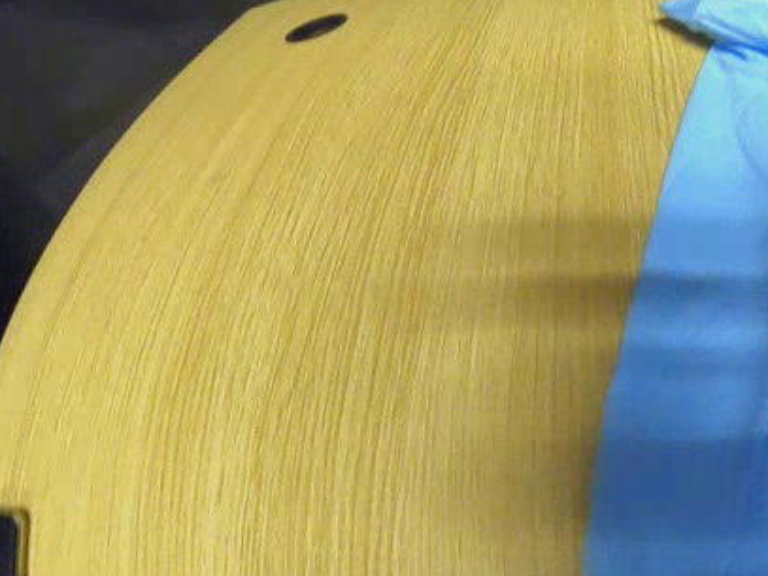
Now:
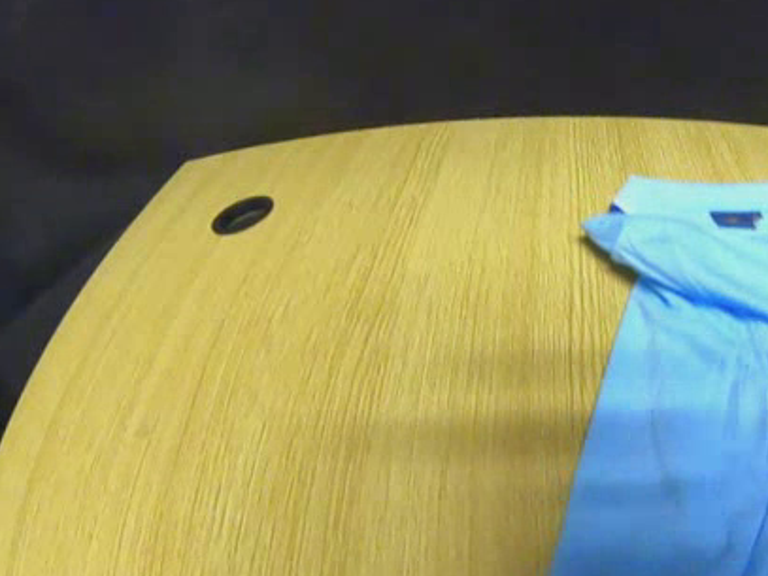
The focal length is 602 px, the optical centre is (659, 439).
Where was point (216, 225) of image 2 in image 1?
[288, 38]
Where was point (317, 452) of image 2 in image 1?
[399, 169]
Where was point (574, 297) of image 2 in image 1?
[653, 60]
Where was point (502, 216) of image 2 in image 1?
[577, 11]
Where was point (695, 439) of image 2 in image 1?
out of view
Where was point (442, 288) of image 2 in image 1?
[523, 55]
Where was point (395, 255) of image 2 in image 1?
[474, 39]
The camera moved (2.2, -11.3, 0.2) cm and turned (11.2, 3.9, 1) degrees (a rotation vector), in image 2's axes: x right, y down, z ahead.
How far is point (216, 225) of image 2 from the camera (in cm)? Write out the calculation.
In image 1: (288, 38)
Lens distortion: too large to triangulate
Estimated depth ≈ 39.5 cm
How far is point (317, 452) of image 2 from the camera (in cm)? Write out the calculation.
In image 1: (399, 169)
Lens distortion: too large to triangulate
Estimated depth ≈ 28.4 cm
